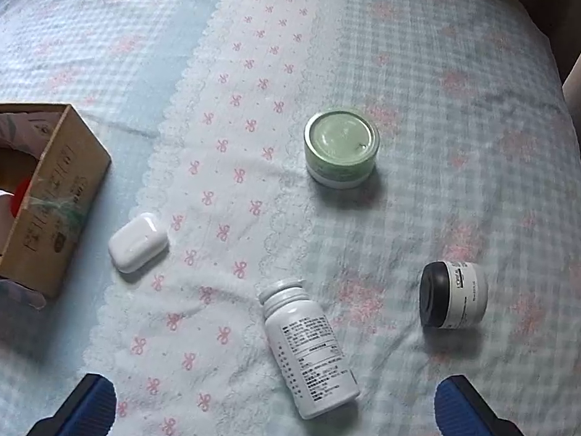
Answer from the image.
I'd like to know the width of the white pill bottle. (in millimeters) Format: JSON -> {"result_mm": 47}
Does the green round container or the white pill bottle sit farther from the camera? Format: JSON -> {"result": "green round container"}
